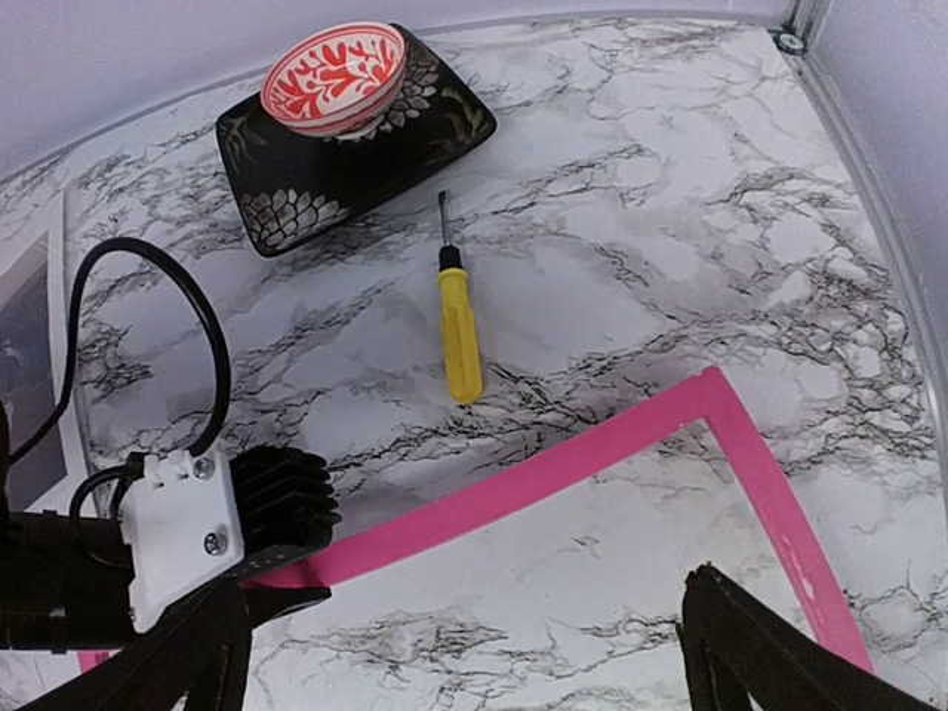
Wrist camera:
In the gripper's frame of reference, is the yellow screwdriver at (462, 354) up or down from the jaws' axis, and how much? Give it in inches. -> down 1.5
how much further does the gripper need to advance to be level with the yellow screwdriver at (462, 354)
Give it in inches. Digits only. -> 7.7
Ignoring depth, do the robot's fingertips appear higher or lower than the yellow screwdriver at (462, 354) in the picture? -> lower
